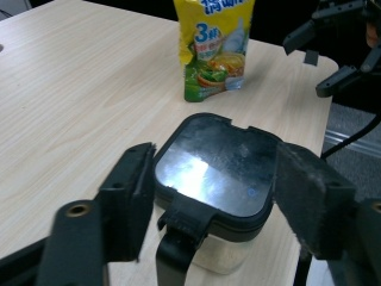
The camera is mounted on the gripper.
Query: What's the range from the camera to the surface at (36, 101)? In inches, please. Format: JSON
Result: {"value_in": 13.0}
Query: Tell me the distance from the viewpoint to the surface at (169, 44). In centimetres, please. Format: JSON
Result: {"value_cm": 44.4}
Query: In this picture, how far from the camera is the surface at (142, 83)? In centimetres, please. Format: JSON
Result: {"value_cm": 36.1}
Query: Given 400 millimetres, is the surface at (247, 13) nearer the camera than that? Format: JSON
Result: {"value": true}
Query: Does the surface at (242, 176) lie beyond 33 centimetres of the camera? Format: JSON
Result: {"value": false}
